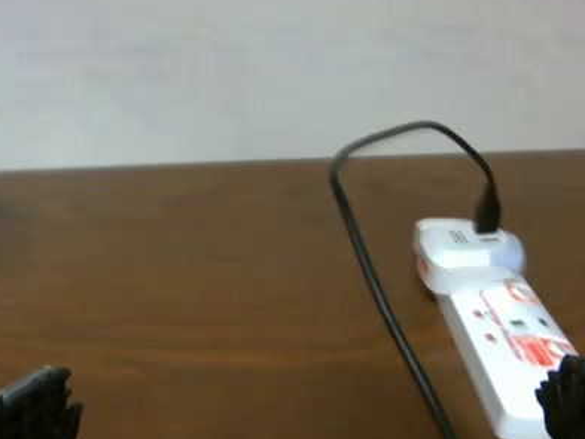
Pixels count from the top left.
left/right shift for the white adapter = Right by 133 mm.
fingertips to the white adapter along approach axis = 170 mm.
